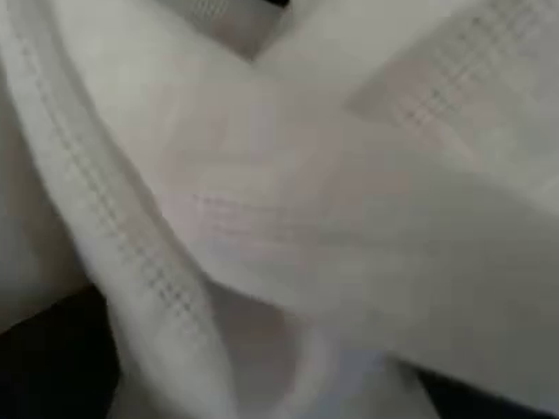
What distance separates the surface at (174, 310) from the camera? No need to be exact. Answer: Roughly 8 cm.
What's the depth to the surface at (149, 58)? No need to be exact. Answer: The surface at (149, 58) sits about 8 cm away.
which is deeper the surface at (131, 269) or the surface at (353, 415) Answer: The more distant is the surface at (353, 415).
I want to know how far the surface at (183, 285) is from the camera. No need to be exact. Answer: The depth is 8 cm.
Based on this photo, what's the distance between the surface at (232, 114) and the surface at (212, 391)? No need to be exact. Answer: Somewhere around 5 cm.
